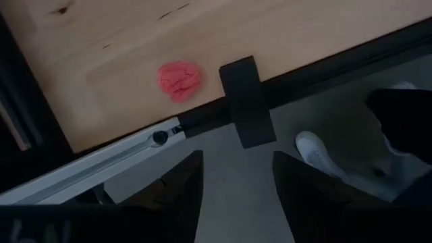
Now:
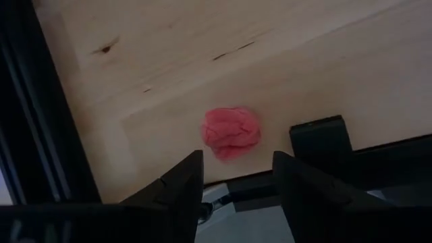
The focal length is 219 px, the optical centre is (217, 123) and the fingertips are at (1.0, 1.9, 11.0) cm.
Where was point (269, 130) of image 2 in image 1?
[206, 71]
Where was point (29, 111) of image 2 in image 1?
out of view
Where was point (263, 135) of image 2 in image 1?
[202, 75]
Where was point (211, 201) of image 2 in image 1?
[166, 130]
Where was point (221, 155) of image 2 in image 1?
[174, 98]
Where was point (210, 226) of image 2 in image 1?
[164, 149]
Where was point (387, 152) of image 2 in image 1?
[282, 80]
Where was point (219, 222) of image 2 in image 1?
[172, 145]
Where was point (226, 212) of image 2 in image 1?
[178, 138]
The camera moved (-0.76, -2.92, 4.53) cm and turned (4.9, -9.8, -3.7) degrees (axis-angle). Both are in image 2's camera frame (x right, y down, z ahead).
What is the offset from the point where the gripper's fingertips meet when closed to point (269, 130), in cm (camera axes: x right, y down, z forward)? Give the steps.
In image 1: (206, 71)
Lens distortion: small
Corrected for the turn = (206, 71) rotated by (-4.9, 9.8, 3.7) degrees = (246, 91)
Disparity in y = 91 - 130 = -39 px
Pixels from centre = 91 - 123 = -32 px
Depth = (focal length * move down - pixels from centre * move ahead) / disparity = (219 * (-2.92) - (-32) * 4.53) / (-39) = (-639.48 - (-144.96)) / (-39) = -494.52 / (-39) = 12.7 cm
Right of the camera = (x - centre x) * depth / focal length = (269 - 217) * 12.7 / 219 = 3.0 cm
Down from the camera = (y - centre y) * depth / focal length = (130 - 123) * 12.7 / 219 = 0.4 cm
Offset = (right, down, depth) - fingertips = (3.0, 0.4, 12.7) - (1.0, 1.9, 11.0) = (2.0, -1.5, 1.7) cm
Between the fingers? no
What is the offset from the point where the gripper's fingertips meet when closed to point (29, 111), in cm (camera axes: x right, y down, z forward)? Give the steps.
In image 1: out of view, so can't triangulate
Depth: about 17.1 cm
Right of the camera: about -14.9 cm
Down from the camera: about -1.0 cm
Offset = (right, down, depth) - fingertips = (-14.9, -1.0, 17.1) - (1.0, 1.9, 11.0) = (-15.9, -2.9, 6.1) cm
Between the fingers? no
